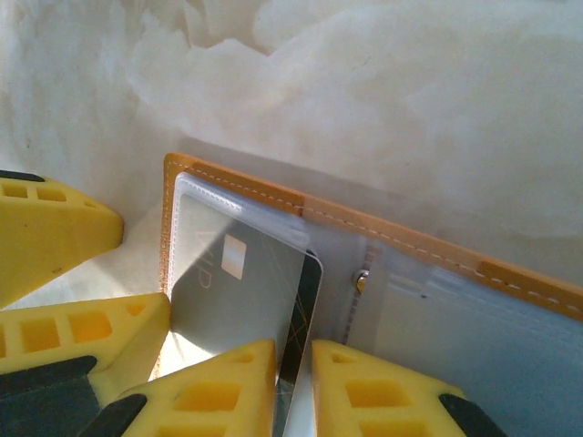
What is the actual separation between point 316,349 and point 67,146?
162mm

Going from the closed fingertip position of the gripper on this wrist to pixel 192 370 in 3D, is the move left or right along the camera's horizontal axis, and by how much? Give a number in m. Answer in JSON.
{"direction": "left", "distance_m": 0.021}

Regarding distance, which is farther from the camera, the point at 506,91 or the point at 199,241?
the point at 199,241

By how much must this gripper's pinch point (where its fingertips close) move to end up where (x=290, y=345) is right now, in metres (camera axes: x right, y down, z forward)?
(-0.001, -0.003, 0.001)

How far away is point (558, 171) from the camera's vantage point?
2.77 inches

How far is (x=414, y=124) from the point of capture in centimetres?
8.4

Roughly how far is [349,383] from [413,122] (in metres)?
0.060

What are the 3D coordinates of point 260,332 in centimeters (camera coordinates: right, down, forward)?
(-0.9, 3.1, 10.0)

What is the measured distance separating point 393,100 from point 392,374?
62 millimetres

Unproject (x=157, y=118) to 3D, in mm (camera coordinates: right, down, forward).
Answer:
(-51, -39, 135)

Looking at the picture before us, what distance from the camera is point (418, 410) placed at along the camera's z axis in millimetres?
59

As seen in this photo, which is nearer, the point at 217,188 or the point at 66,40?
the point at 217,188

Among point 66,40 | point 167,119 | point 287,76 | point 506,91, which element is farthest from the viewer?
point 66,40

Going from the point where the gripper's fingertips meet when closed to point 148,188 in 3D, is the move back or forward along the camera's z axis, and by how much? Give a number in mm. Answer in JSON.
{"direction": "forward", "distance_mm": 50}

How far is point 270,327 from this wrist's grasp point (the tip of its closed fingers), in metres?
0.010

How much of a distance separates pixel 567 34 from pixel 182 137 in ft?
0.361

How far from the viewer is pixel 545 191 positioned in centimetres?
7.2

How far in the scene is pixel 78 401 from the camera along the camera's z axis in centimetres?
8.6

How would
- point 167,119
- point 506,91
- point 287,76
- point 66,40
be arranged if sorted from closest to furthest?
point 506,91, point 287,76, point 167,119, point 66,40

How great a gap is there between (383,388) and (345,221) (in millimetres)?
39

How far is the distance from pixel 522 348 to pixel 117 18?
0.566 ft

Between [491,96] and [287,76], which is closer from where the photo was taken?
[491,96]

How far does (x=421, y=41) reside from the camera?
0.267 ft

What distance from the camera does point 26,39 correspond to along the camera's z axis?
0.608 feet

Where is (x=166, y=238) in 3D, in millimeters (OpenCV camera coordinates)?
(-48, 6, 137)

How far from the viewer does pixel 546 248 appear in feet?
0.239

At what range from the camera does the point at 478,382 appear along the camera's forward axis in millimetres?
76
